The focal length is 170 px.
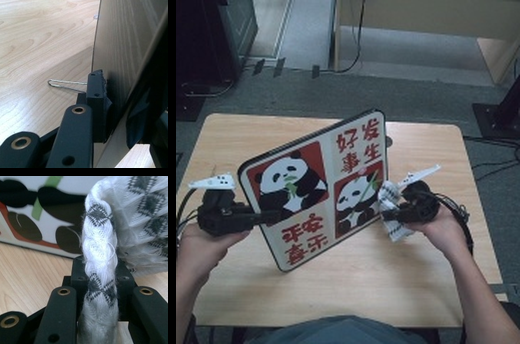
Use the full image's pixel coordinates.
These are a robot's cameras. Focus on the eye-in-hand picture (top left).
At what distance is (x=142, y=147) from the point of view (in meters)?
0.285

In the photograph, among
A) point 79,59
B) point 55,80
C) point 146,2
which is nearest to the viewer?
point 146,2

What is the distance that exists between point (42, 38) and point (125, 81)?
30.9cm

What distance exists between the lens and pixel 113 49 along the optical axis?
106 mm

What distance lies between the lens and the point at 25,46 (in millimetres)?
316

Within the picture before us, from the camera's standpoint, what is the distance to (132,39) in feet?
0.217

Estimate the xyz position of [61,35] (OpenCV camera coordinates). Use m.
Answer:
(-0.049, -0.106, 0.372)

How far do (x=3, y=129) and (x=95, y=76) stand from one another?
6.74 inches

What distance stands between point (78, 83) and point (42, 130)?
0.108 meters

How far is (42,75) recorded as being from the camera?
293 millimetres

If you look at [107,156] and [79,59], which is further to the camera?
[79,59]

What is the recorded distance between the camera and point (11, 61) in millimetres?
286

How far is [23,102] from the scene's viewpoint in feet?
0.832

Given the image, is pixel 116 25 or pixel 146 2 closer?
pixel 146 2

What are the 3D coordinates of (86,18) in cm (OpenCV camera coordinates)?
(0.6, -17.9, 45.3)

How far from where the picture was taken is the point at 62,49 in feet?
1.150

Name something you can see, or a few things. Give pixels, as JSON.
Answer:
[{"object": "thin wire clip", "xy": [65, 84]}]

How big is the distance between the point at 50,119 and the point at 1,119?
2.50 inches
